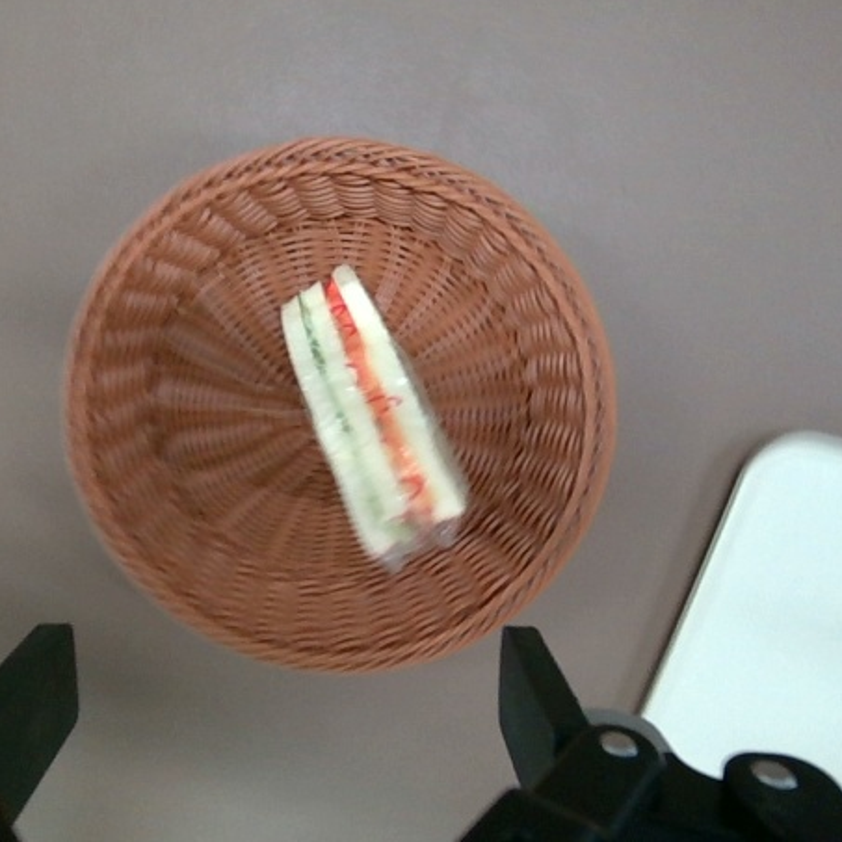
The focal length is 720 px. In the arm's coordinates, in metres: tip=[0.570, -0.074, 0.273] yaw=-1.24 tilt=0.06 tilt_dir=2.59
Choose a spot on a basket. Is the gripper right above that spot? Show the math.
Basket: at (199, 465)
Where the gripper would land: (337, 438)
Offset right in the picture ~ -0.089 m
Offset up in the picture ~ -0.039 m
Picture right, in the arm's axes = (cos(yaw), sin(yaw)) = (cos(-1.24), sin(-1.24)) = (0.325, -0.946)
Picture up, in the arm's axes = (-sin(yaw), cos(yaw)) = (0.946, 0.325)
Move = offset right * picture right + offset up * picture up = -0.089 * (0.325, -0.946) + (-0.039) * (0.946, 0.325) = (-0.066, 0.072) m
Goal = tip + move = (0.570, -0.074) + (-0.066, 0.072) = (0.504, -0.002) m
Length of the move = sqrt((-0.066)**2 + 0.072**2) = 0.098 m
Lined up (within 0.02 m)? 0.098 >= 0.02, so no
